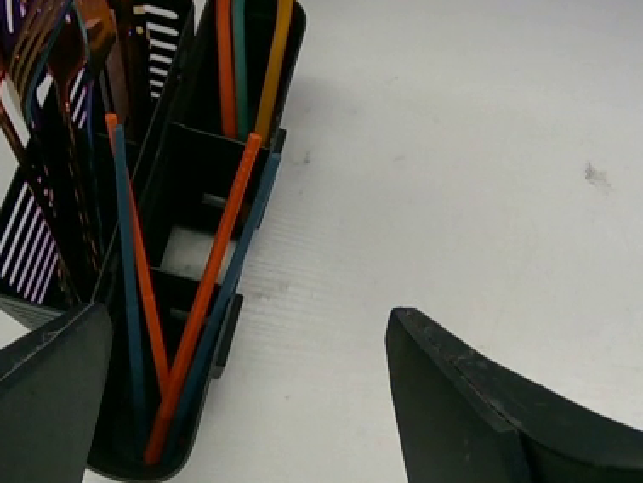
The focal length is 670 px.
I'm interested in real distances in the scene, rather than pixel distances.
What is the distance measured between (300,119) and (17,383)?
343 mm

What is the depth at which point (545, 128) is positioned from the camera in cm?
45.2

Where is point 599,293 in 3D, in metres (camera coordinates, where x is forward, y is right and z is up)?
(0.422, 0.171, -0.032)

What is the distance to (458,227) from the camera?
419mm

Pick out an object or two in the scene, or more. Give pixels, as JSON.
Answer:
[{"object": "black mesh caddy", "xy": [181, 189]}]

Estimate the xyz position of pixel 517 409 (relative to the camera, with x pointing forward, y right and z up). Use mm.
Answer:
(88, 25, -22)

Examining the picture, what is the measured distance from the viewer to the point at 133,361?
0.290 meters

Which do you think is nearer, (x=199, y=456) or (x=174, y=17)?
(x=174, y=17)

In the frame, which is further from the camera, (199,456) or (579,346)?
(579,346)

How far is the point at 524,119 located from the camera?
1.483 ft

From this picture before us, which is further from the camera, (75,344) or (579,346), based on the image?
(579,346)

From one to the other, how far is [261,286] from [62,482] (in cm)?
27.0

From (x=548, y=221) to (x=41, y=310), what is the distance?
0.313m

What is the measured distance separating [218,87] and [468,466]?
0.300 meters

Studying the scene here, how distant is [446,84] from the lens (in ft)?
1.475

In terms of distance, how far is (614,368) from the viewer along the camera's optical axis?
0.409m

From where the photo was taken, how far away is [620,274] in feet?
1.407

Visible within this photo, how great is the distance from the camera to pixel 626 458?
0.218ft
